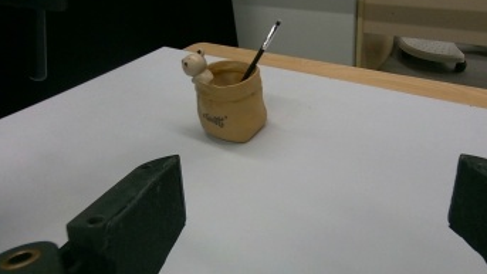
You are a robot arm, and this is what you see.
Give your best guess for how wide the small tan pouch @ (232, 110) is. Approximately 7.5cm.
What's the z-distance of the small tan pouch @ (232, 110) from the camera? Approximately 34.3cm.
